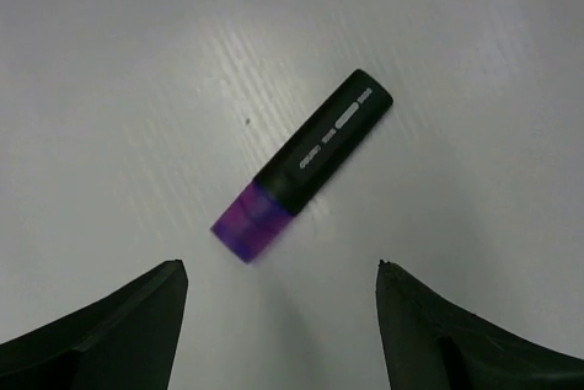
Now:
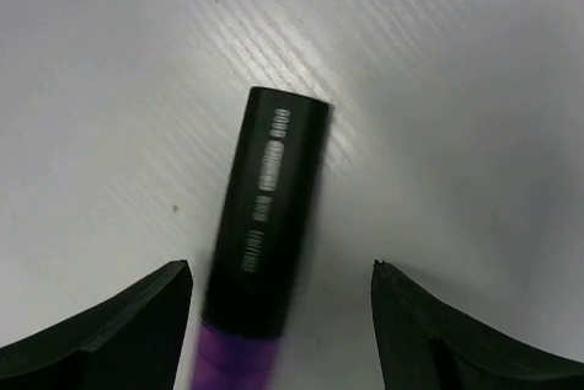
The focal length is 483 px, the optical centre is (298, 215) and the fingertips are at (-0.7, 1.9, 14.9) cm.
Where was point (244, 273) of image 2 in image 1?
[299, 167]
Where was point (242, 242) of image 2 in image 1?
[307, 150]
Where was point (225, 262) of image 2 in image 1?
[287, 154]
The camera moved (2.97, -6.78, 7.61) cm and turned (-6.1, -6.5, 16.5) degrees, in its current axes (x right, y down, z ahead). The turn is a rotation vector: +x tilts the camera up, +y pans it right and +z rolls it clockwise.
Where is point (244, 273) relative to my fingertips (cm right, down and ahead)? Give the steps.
Same point in image 1: (299, 167)
Lens distortion: small
Corrected for the turn = (299, 167) rotated by (6.1, 6.5, -16.5) degrees = (332, 108)
Disparity in y = 108 − 273 = -165 px
Pixels from centre = 108 − 215 = -107 px
Depth = (focal length × move down − pixels from centre × move ahead) ÷ disparity = (483 × (-6.78) − (-107) × 7.61) ÷ (-165) = (-3274.74 − (-814.27)) ÷ (-165) = -2460.47 ÷ (-165) = 14.9 cm
Right of the camera = (x − centre x) × depth ÷ focal length = (244 − 298) × 14.9 ÷ 483 = -1.7 cm
Down from the camera = (y − centre y) × depth ÷ focal length = (273 − 215) × 14.9 ÷ 483 = 1.8 cm
Offset = (right, down, depth) − fingertips = (-1.7, 1.8, 14.9) − (-0.7, 1.9, 14.9) = (-1.0, -0.1, 0.0) cm
Between the fingers? yes
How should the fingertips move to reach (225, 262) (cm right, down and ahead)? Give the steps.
Same point in image 1: (287, 154)
Lens distortion: small
Corrected for the turn = (287, 154) rotated by (6.1, 6.5, -16.5) degrees = (317, 99)
Disparity in y = 99 − 262 = -163 px
Pixels from centre = 99 − 215 = -116 px
Depth = (focal length × move down − pixels from centre × move ahead) ÷ disparity = (483 × (-6.78) − (-116) × 7.61) ÷ (-163) = (-3274.74 − (-882.76)) ÷ (-163) = -2391.98 ÷ (-163) = 14.7 cm
Right of the camera = (x − centre x) × depth ÷ focal length = (225 − 298) × 14.7 ÷ 483 = -2.2 cm
Down from the camera = (y − centre y) × depth ÷ focal length = (262 − 215) × 14.7 ÷ 483 = 1.4 cm
Offset = (right, down, depth) − fingertips = (-2.2, 1.4, 14.7) − (-0.7, 1.9, 14.9) = (-1.5, -0.5, -0.2) cm
Between the fingers? yes
